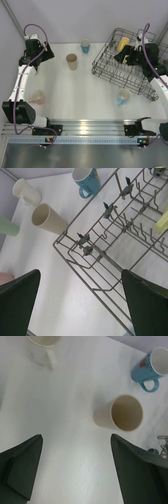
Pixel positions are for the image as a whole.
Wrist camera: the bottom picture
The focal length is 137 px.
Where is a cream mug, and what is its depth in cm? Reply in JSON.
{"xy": [44, 346], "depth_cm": 28.8}
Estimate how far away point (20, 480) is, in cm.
9.2
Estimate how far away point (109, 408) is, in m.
0.301
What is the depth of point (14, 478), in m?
0.084
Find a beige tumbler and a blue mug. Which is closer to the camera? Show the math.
Beige tumbler: pixel (123, 413), depth ≈ 37.6 cm
Blue mug: pixel (156, 363), depth ≈ 41.9 cm
Depths: 37.6 < 41.9
Closer: beige tumbler
